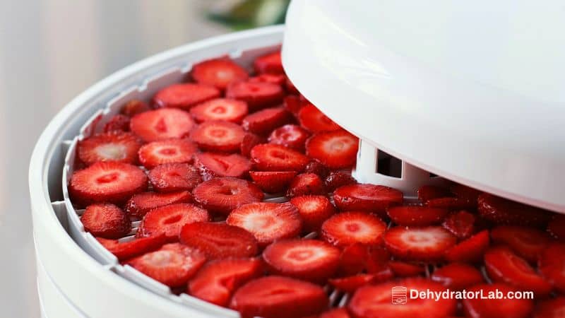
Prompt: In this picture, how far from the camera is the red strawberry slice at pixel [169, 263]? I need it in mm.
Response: 474 millimetres.

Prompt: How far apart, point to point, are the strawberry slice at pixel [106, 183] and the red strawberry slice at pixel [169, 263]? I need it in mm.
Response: 70 millimetres.

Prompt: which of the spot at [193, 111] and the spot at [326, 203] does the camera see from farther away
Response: The spot at [193, 111].

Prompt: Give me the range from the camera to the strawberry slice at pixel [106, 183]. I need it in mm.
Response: 530 millimetres.

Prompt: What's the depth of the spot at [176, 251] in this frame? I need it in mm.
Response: 481 millimetres.

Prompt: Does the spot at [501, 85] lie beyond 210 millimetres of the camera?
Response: Yes.

